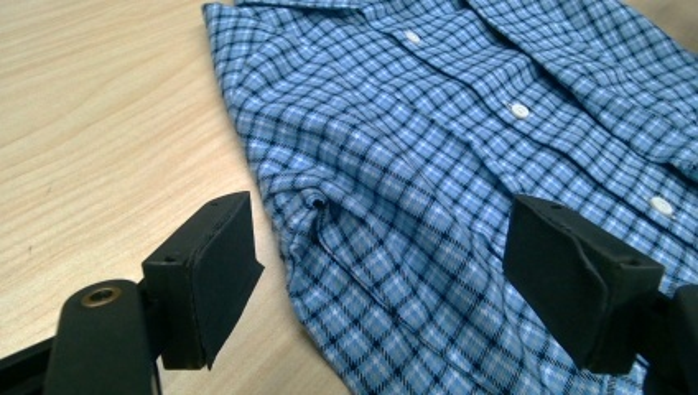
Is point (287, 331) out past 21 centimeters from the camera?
no
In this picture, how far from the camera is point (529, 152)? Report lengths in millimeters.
I'd say 187 millimeters.
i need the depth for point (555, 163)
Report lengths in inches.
The camera is 7.2 inches from point (555, 163).
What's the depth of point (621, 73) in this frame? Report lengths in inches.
Roughly 8.9 inches from the viewpoint.
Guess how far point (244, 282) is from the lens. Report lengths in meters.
0.084 meters.
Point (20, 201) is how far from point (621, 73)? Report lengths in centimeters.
It comes to 32.9 centimeters.
